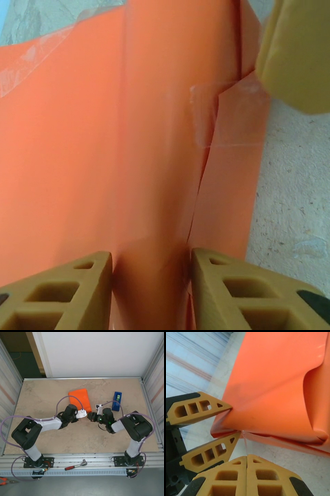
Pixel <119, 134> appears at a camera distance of 10 cm.
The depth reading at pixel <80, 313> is 6 cm.
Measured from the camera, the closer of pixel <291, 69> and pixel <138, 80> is pixel <291, 69>.
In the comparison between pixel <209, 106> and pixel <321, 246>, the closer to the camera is pixel <209, 106>.
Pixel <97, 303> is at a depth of 7 cm.
